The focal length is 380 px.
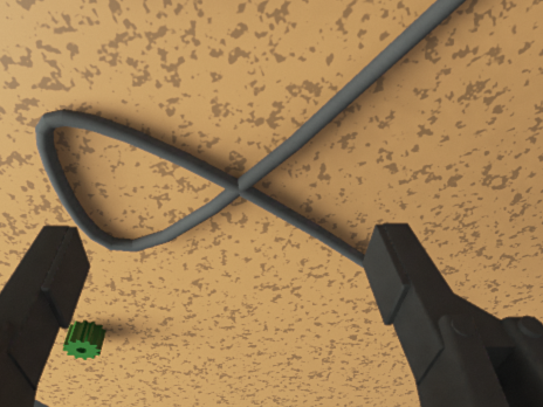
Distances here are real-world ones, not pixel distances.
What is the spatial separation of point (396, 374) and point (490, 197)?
152mm

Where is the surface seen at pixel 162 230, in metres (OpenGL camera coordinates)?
(-0.047, -0.012, -0.159)

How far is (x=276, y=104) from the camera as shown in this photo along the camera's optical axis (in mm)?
130

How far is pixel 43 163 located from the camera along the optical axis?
0.128 meters

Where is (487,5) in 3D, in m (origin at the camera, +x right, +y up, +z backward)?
(0.063, 0.059, -0.117)

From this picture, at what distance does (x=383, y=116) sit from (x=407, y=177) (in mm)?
32

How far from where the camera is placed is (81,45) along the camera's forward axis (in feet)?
0.357

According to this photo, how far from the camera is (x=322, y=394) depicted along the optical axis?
277mm

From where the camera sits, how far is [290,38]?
116 millimetres

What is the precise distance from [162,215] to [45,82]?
0.067 metres

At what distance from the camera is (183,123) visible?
130 mm

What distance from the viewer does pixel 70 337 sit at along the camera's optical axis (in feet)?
0.625

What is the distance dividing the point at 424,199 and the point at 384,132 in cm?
4.0

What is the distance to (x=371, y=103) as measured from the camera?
13.4cm
